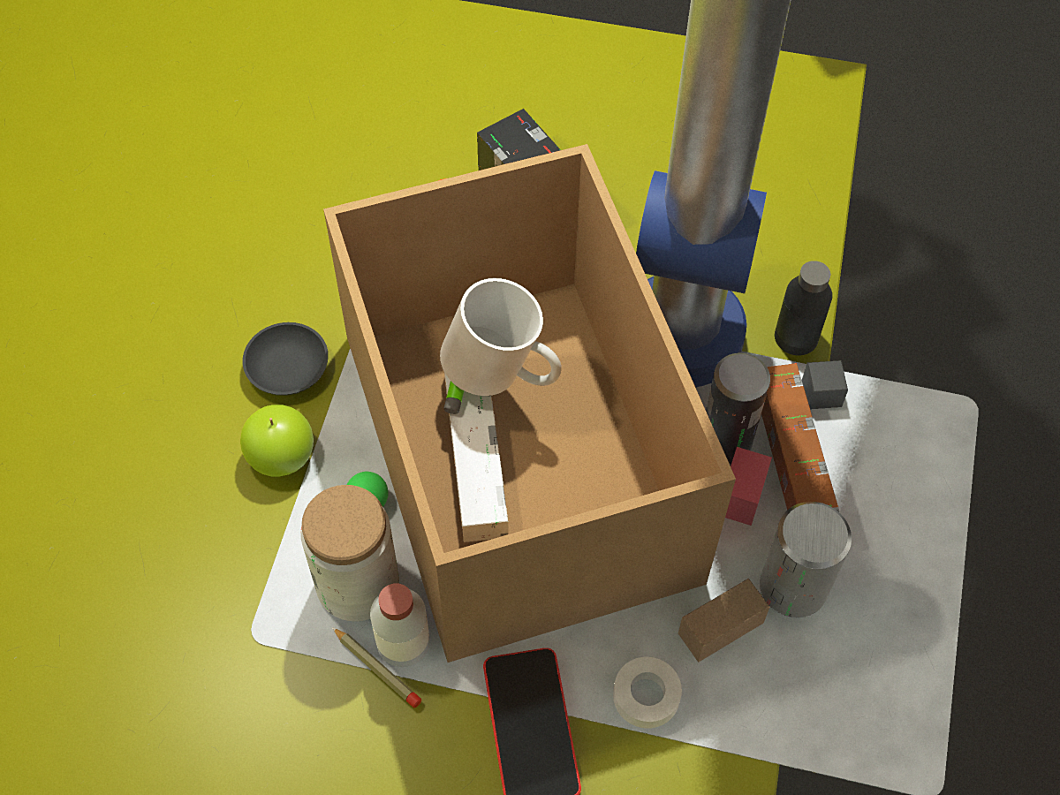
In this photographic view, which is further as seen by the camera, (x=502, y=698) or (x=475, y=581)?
(x=502, y=698)

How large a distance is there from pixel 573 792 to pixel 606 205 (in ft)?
1.758

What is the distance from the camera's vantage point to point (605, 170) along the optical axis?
167.6cm

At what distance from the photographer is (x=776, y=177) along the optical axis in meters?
1.673

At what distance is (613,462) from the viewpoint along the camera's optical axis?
1.478m

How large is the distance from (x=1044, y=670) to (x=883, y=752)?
0.850 meters

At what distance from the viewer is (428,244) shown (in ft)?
4.750

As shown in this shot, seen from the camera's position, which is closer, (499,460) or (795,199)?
(499,460)

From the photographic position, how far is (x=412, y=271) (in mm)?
1478

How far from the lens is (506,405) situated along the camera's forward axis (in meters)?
1.511

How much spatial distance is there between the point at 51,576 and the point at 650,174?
0.780m

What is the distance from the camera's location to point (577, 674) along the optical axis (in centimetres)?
136.7

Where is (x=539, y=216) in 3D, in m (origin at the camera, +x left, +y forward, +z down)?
(-0.009, 1.467, -0.181)

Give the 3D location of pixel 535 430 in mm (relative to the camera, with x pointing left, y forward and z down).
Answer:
(-6, 1496, 34)

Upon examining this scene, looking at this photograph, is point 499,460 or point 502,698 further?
point 499,460

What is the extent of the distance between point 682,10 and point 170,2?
119.6 centimetres

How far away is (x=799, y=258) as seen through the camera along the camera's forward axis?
1615 mm
